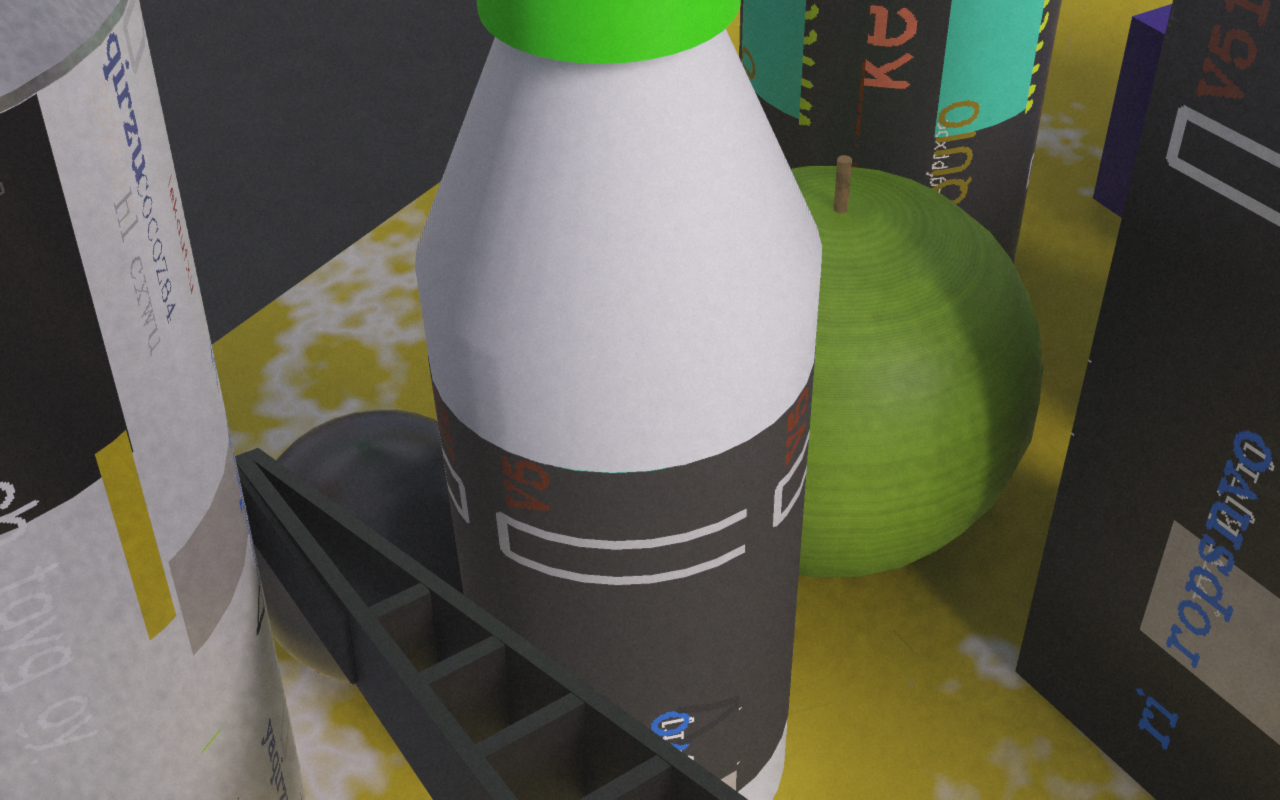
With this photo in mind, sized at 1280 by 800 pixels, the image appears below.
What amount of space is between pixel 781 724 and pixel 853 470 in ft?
0.143

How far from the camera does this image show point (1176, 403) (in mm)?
207

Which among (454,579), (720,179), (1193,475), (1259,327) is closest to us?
(720,179)

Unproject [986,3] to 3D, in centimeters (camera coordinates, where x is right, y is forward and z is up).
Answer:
(6.7, 28.3, 7.7)

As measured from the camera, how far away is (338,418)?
0.846ft

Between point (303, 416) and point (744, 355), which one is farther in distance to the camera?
point (303, 416)

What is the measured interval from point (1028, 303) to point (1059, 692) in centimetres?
7.0

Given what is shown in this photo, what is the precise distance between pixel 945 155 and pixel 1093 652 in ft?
0.365

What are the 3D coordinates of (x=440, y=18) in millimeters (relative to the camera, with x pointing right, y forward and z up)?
(-264, 1924, 505)

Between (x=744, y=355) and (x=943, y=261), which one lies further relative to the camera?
(x=943, y=261)

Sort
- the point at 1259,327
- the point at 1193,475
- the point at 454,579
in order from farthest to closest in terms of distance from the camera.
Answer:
the point at 454,579, the point at 1193,475, the point at 1259,327

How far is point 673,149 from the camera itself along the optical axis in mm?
162

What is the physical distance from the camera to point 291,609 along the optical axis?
0.795 feet

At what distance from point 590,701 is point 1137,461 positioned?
12.2 centimetres

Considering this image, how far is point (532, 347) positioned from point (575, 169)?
22mm

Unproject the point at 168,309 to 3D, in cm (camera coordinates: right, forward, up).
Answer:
(-3.8, 11.8, 0.7)

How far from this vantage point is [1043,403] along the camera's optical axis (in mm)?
325

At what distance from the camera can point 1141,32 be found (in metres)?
0.352

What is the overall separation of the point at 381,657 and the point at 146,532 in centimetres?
2.4

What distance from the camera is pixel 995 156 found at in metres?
0.310

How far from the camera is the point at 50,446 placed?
0.357 ft

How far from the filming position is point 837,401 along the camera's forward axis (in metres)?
0.240

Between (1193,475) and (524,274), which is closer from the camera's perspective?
(524,274)
